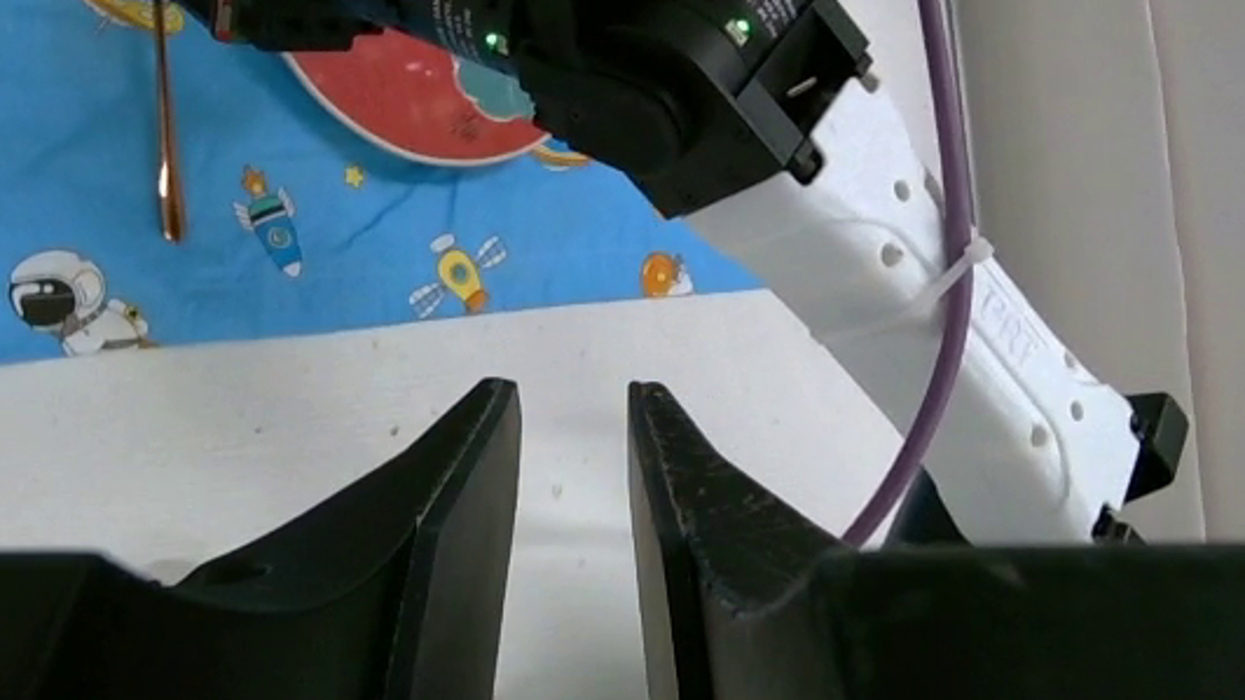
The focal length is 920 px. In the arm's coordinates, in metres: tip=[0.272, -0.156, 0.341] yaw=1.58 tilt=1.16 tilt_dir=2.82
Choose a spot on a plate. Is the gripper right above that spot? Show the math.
Plate: at (422, 113)
Spot straight below the gripper: (156, 429)
Gap right in the picture ≈ 0.117 m
Gap up in the picture ≈ 0.168 m
Picture right, in the arm's axes = (cos(yaw), sin(yaw)) = (cos(1.58), sin(1.58)) = (-0.009, 1.000)
Picture up, in the arm's axes = (-sin(yaw), cos(yaw)) = (-1.000, -0.009)
Move = gap right * picture right + gap up * picture up = 0.117 * (-0.009, 1.000) + 0.168 * (-1.000, -0.009) = (-0.169, 0.115) m
Target = tip + move = (0.272, -0.156) + (-0.169, 0.115) = (0.103, -0.041) m
Distance to move = sqrt((-0.169)^2 + 0.115^2) = 0.204 m
Lined up (within 0.02 m)? 0.204 >= 0.02, so no
